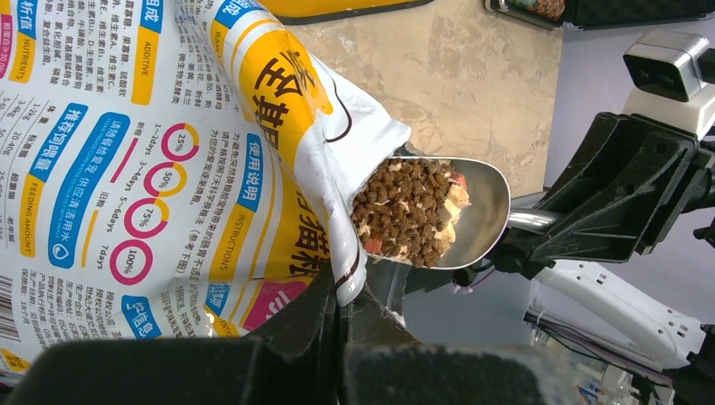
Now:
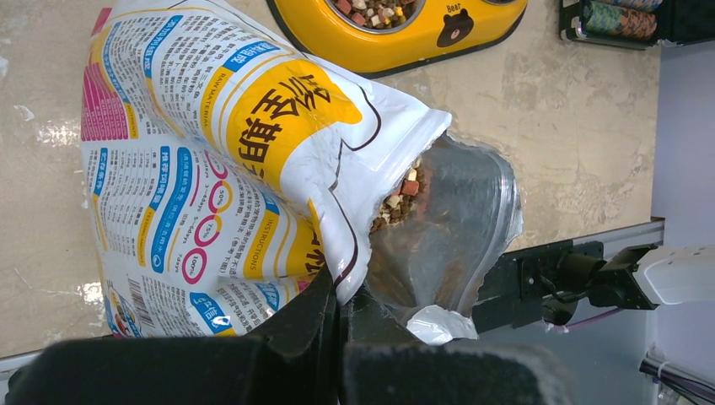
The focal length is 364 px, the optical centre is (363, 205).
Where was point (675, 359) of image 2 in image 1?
[550, 309]
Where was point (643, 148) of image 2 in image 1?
[543, 124]
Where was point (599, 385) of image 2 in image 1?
[493, 335]
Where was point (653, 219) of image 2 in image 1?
[544, 189]
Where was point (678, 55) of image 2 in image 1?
[577, 39]
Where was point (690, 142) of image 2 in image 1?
[579, 121]
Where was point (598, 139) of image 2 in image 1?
[508, 112]
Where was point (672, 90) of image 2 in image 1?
[569, 72]
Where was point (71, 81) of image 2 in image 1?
out of view
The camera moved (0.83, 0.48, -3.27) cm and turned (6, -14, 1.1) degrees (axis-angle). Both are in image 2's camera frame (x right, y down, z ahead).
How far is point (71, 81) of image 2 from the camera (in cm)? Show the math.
Same point in image 1: out of view, so can't triangulate
Depth ≈ 31.6 cm
